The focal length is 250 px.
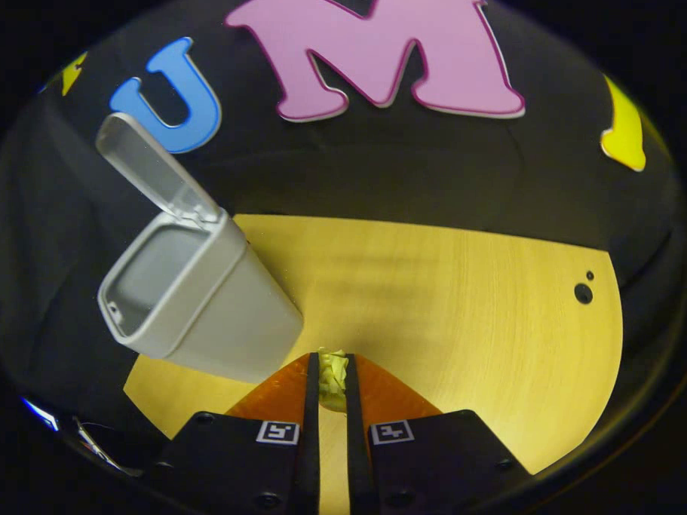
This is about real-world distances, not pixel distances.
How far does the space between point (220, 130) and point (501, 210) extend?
0.572m

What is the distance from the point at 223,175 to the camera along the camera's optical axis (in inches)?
18.79

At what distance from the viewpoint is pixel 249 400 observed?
8.2 centimetres

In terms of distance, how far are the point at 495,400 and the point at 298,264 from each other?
47.8 centimetres

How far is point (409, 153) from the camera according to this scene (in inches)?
13.97

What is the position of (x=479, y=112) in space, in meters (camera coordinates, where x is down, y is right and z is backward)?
(-0.228, 0.198, -0.240)

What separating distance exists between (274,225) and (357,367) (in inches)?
21.42

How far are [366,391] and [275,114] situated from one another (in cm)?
45.0

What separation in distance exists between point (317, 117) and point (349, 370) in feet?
1.307

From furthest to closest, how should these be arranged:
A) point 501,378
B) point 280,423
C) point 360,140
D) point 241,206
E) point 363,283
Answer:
point 241,206 → point 363,283 → point 360,140 → point 501,378 → point 280,423

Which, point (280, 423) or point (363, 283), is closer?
point (280, 423)

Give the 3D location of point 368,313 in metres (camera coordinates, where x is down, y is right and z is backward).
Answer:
(0.108, 0.044, -0.403)

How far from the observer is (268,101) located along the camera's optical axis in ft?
1.044

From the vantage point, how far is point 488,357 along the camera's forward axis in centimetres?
30.1

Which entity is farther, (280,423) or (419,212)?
(419,212)

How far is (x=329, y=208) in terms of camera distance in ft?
1.831

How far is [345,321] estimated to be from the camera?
15.71 inches

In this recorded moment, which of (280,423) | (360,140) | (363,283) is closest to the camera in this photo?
(280,423)

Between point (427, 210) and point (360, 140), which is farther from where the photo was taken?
point (427, 210)

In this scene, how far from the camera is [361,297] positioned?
427 mm

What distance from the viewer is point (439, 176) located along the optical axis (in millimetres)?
375

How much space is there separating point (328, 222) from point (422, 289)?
0.293 metres

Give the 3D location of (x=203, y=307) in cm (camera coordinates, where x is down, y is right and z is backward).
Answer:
(5.4, -13.3, -20.0)
